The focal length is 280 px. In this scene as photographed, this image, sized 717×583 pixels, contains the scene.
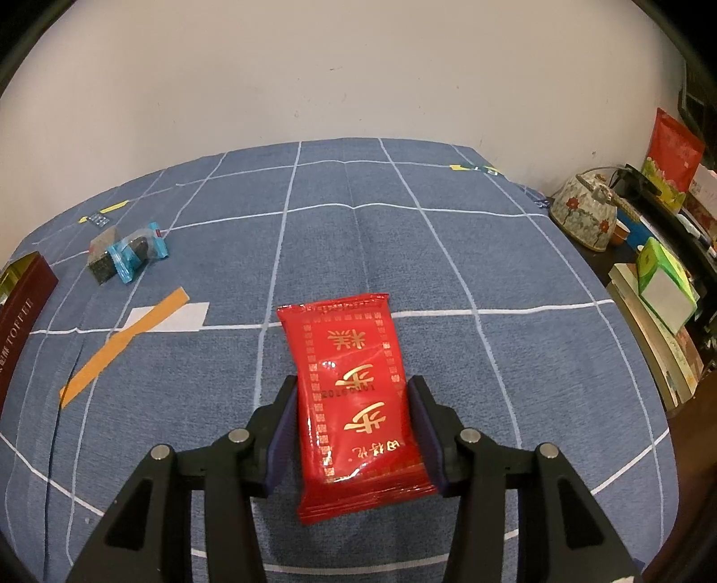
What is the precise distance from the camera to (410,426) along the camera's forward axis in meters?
0.103

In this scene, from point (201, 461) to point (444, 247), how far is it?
0.201 meters

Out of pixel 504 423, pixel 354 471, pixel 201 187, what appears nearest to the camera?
pixel 354 471

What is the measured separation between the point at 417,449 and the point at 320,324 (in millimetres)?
73

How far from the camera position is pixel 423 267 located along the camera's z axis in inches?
7.23

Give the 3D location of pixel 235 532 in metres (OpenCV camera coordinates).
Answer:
(-0.026, 0.048, 0.041)

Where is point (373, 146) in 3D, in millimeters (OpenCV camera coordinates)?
(31, -244, 360)

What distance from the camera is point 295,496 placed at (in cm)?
9.4

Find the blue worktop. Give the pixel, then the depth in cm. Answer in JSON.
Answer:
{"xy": [448, 251], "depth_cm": 19.6}

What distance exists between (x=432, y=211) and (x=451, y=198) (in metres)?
0.043

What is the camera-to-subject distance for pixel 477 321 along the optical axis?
0.504 feet

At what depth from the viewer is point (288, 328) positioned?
13.3 cm

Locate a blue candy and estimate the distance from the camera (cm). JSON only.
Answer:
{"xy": [139, 256], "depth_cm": 17.9}

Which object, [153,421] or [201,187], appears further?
[201,187]

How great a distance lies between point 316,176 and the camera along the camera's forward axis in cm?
28.6

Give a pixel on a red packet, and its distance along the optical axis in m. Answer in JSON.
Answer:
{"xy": [354, 386], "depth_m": 0.115}

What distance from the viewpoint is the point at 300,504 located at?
0.088 metres

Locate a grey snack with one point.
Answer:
[102, 260]

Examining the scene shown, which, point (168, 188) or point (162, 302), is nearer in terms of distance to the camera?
point (162, 302)

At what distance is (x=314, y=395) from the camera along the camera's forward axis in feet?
0.362

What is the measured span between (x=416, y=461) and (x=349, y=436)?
0.095 ft
